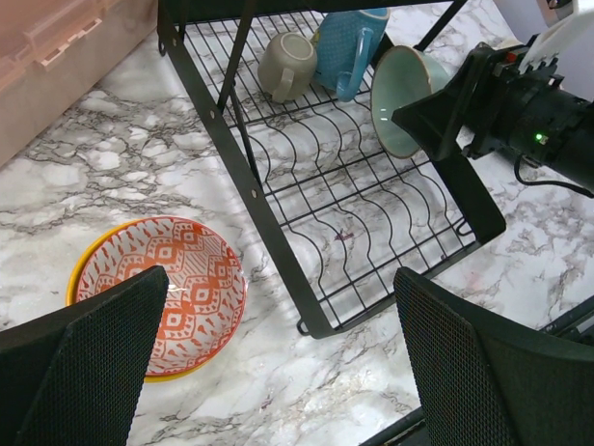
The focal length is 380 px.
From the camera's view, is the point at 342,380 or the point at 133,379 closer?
the point at 133,379

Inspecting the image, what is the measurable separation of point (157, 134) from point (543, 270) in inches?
22.29

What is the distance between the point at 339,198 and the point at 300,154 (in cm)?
7.4

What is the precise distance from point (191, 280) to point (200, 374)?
9.3cm

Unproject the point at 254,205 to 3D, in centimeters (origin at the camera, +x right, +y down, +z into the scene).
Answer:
(-4.4, -1.8, 38.4)

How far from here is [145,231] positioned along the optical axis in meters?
0.30

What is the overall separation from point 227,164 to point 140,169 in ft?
0.30

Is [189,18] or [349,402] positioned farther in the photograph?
[189,18]

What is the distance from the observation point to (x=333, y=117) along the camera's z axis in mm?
518

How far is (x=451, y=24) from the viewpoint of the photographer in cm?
70.8

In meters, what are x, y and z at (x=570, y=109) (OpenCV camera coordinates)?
(0.213, -0.088, 0.291)

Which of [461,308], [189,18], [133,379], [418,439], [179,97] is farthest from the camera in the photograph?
[189,18]

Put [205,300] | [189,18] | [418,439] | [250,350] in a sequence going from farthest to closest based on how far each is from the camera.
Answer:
1. [189,18]
2. [418,439]
3. [250,350]
4. [205,300]

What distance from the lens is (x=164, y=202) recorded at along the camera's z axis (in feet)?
1.29

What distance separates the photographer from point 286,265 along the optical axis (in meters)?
0.37

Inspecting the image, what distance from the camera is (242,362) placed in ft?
1.19

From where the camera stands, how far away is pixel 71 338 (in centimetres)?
8.7

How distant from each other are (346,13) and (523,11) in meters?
0.58

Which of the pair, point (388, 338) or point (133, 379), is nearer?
point (133, 379)

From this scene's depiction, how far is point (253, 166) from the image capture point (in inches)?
14.35

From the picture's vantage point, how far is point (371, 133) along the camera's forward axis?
0.53 m

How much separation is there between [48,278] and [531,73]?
446mm

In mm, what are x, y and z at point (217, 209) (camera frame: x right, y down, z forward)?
(-86, -15, 410)
